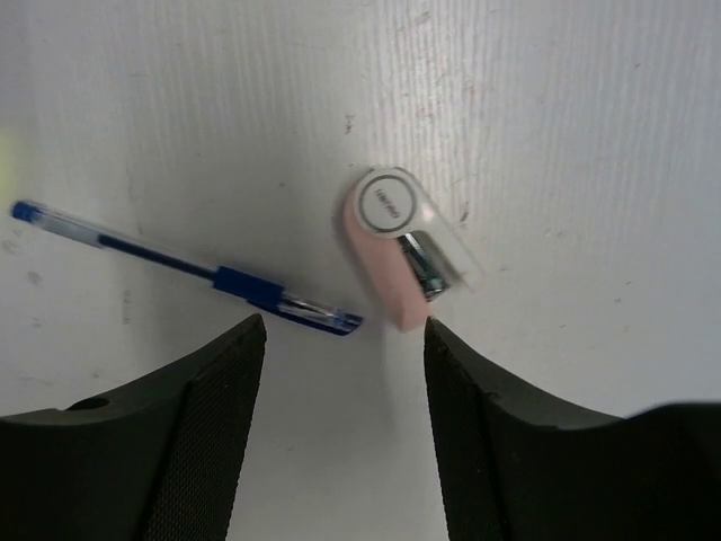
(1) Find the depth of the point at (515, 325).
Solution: That's 20.3 cm.
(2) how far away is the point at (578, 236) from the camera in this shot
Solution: Close to 19.3 cm.
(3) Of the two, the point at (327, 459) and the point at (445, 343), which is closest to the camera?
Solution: That's the point at (445, 343).
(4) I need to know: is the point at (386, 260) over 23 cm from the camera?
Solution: no
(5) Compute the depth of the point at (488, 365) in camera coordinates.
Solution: It's 10.2 cm away.
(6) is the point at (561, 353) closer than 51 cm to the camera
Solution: yes
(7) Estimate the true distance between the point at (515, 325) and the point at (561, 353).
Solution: Estimated: 2.8 cm.
